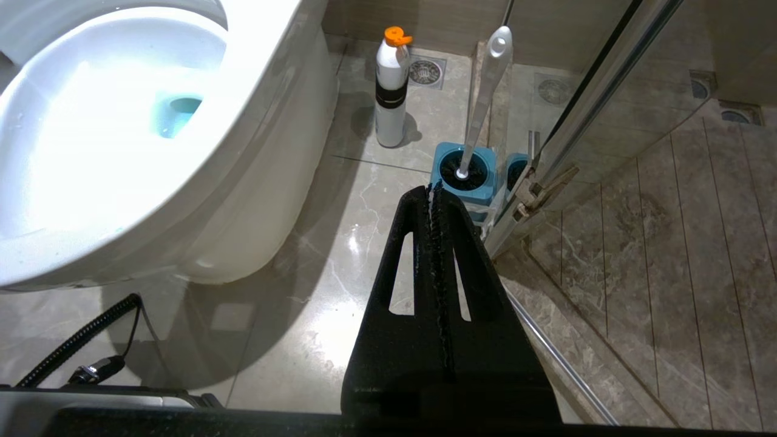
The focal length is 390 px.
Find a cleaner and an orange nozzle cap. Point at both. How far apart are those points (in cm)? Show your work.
Cleaner: at (392, 70), depth ≈ 67.0 cm
Orange nozzle cap: at (397, 40), depth ≈ 62.9 cm
Difference across the image ≈ 3.5 cm
Depth difference = 67.0 − 62.9 = 4.1 cm
Total distance = √(difference across the image² + depth difference²) = √(3.5² + 4.1²) = 5.4 cm
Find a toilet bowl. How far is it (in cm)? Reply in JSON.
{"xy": [168, 98], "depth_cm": 60.6}
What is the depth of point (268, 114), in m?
0.47
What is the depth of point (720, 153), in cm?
85.3
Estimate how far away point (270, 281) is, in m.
0.72
